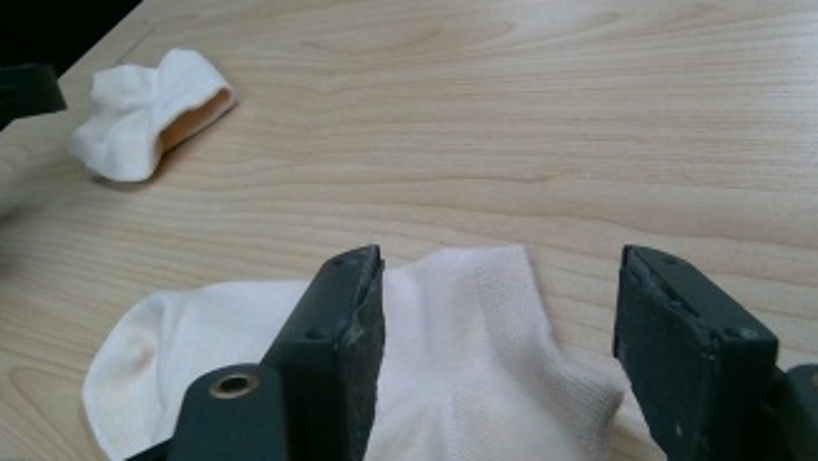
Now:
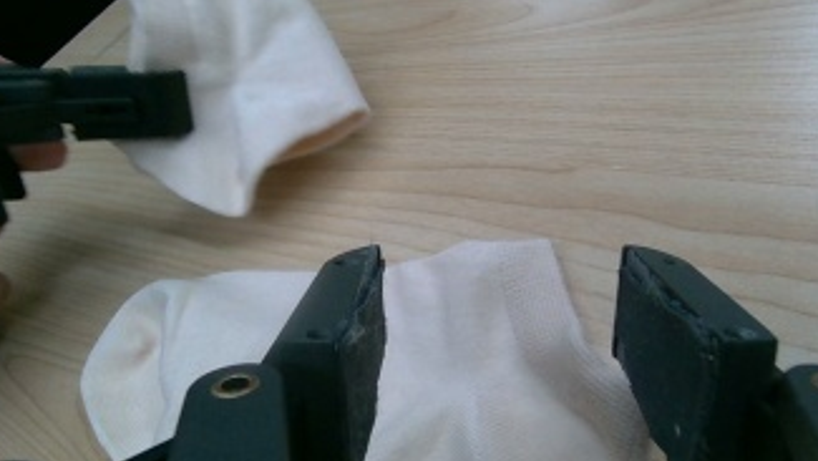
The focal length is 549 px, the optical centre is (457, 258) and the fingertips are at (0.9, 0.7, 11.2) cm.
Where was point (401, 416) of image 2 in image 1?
[383, 415]
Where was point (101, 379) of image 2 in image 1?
[103, 387]
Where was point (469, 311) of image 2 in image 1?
[447, 314]
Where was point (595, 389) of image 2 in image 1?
[559, 384]
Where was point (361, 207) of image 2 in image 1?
[348, 219]
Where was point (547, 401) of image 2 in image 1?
[518, 398]
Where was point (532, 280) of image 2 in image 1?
[506, 284]
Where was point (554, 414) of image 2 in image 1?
[525, 409]
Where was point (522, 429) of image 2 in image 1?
[495, 424]
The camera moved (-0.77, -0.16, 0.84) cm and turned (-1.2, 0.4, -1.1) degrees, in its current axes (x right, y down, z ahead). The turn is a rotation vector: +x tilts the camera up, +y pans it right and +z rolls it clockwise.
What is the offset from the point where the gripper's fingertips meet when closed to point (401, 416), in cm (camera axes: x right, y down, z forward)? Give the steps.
Match in image 1: (383, 415)
Lens distortion: small
With the camera's turn undone = (383, 415) rotated by (1.2, -0.4, 1.1) degrees = (377, 401)
Shift in x = 377 − 401 = -24 px
Pixels from centre = 377 − 457 = -80 px
Depth = (focal length × move right − pixels from centre × move ahead) ÷ shift = (549 × (-0.77) − (-80) × 0.84) ÷ (-24) = (-422.73 − (-67.2)) ÷ (-24) = -355.53 ÷ (-24) = 14.8 cm
Right of the camera = (x − centre x) × depth ÷ focal length = (401 − 457) × 14.8 ÷ 549 = -1.5 cm
Down from the camera = (y − centre y) × depth ÷ focal length = (416 − 258) × 14.8 ÷ 549 = 4.3 cm
Offset = (right, down, depth) − fingertips = (-1.5, 4.3, 14.8) − (0.9, 0.7, 11.2) = (-2.4, 3.6, 3.6) cm
Between the fingers? no
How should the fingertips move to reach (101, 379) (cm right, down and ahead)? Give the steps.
Match in image 1: (103, 387)
Lens distortion: small
With the camera's turn undone = (103, 387) rotated by (1.2, -0.4, 1.1) degrees = (97, 369)
Shift in y = 369 − 379 = -10 px
Pixels from centre = 369 − 258 = 111 px
Depth = (focal length × move down − pixels from centre × move ahead) ÷ shift = (549 × (-0.16) − 111 × 0.84) ÷ (-10) = (-87.84 − 93.24) ÷ (-10) = -181.08 ÷ (-10) = 18.1 cm
Right of the camera = (x − centre x) × depth ÷ focal length = (101 − 457) × 18.1 ÷ 549 = -11.7 cm
Down from the camera = (y − centre y) × depth ÷ focal length = (379 − 258) × 18.1 ÷ 549 = 4.0 cm
Offset = (right, down, depth) − fingertips = (-11.7, 4.0, 18.1) − (0.9, 0.7, 11.2) = (-12.6, 3.3, 6.9) cm
Between the fingers? no
